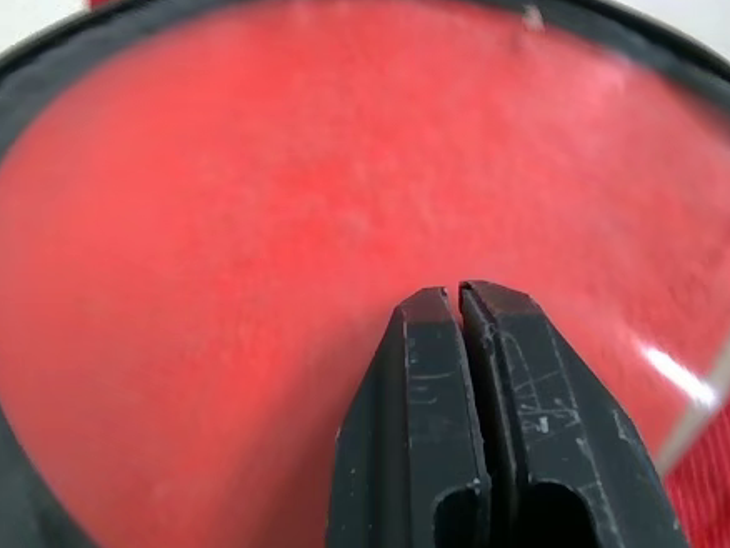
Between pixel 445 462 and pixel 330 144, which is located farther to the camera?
pixel 330 144

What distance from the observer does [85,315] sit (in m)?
0.110

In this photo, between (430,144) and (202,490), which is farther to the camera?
(430,144)

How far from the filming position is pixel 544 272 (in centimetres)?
12.1

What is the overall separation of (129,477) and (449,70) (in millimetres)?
112

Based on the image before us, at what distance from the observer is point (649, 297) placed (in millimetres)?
117

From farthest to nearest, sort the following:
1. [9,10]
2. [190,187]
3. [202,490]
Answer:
[9,10], [190,187], [202,490]

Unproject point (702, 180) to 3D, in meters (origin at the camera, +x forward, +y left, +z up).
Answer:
(0.139, -0.073, 0.020)

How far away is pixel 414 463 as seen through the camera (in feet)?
0.206

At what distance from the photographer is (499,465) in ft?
0.213

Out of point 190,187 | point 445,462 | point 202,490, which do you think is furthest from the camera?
point 190,187

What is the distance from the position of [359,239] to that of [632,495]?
0.075 metres

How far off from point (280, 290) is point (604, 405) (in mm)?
64

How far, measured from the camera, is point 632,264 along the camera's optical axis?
0.399 ft

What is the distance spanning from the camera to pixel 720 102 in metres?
0.154

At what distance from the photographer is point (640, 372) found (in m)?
0.108

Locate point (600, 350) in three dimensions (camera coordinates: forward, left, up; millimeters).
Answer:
(110, -40, -13)

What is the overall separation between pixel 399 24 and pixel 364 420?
0.392 ft

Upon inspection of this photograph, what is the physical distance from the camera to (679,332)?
0.370ft

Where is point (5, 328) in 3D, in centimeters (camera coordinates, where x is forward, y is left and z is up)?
(10.5, 5.6, -0.9)

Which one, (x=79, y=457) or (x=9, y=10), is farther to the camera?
(x=9, y=10)

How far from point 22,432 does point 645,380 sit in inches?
3.75

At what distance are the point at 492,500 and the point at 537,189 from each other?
0.275 feet
